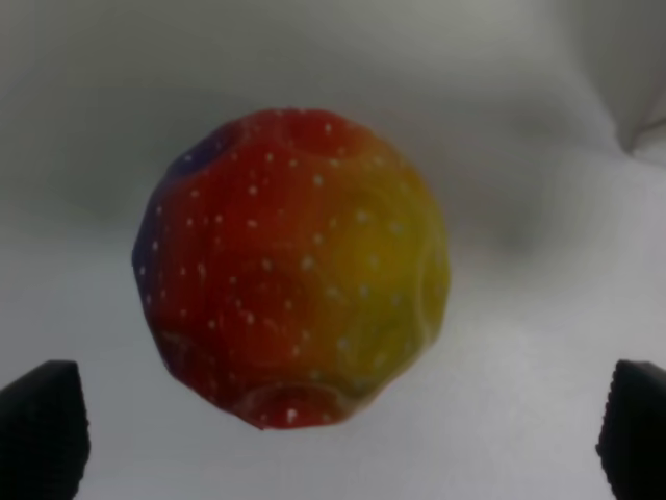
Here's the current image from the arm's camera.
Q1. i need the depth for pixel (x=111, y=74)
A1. The depth is 155mm.

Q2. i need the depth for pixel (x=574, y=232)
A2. The depth is 156mm.

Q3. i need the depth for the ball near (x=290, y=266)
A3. The depth is 105mm.

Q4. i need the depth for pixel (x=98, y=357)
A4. The depth is 168mm.

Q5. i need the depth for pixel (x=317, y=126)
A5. The depth is 115mm.

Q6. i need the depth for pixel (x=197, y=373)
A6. The depth is 114mm.

